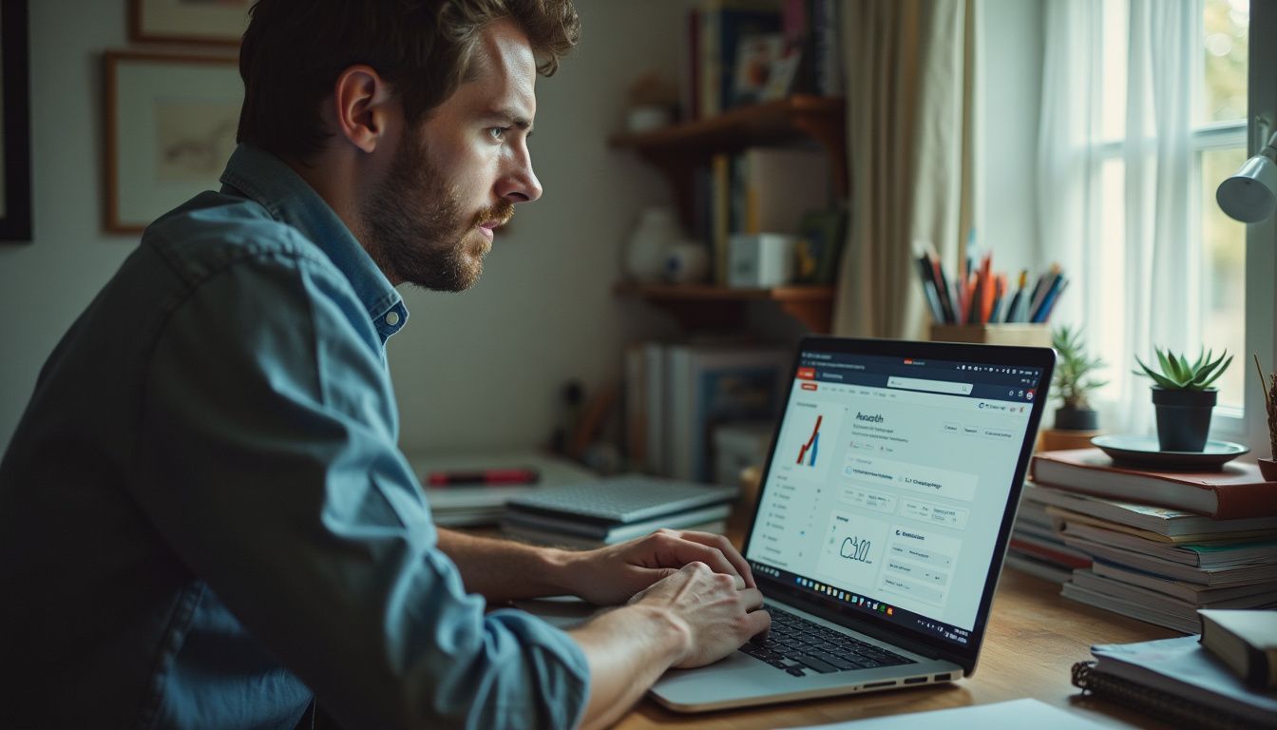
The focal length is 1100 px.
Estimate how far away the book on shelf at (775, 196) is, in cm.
200.6
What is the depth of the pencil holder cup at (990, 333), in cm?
143.4
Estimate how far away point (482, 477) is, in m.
1.968
